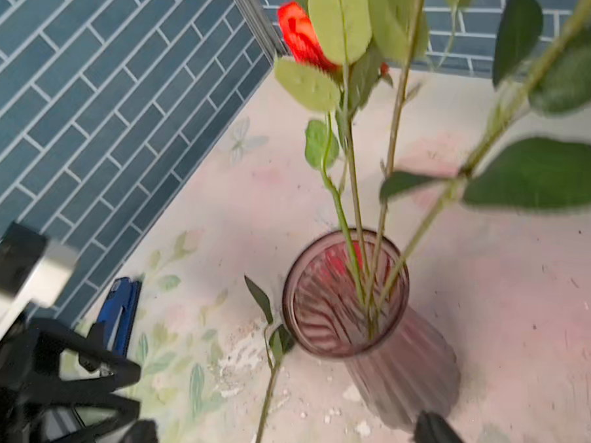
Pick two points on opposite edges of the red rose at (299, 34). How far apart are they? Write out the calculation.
Real span ≈ 5.0 cm
Opposite edges: (282, 6), (319, 68)
Span in the image = sqrt((319 - 282)^2 + (68 - 6)^2) = 72 px
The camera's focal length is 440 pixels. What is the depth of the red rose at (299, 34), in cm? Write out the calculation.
Depth = focal length * real span / span in the image = 440 * 5.0 / 72 = 30.6 cm
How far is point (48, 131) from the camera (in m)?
0.72
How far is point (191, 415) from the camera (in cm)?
57.1
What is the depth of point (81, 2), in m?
0.70
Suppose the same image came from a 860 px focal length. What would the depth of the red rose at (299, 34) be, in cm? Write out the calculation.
Depth = focal length * real span / span in the image = 860 * 5.0 / 72 = 59.7 cm
